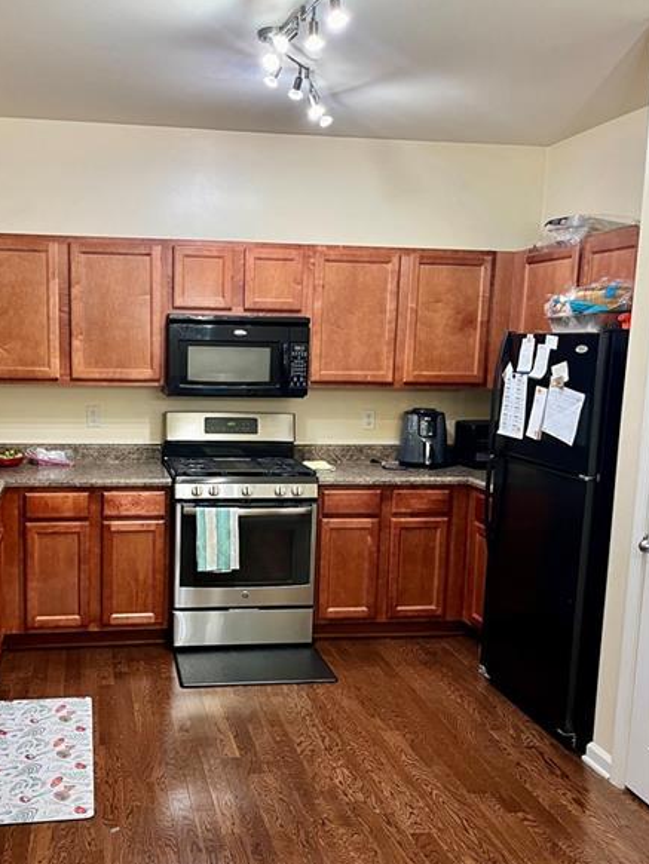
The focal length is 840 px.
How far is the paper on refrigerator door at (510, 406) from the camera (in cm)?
361.1
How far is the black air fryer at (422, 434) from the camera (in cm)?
464.1
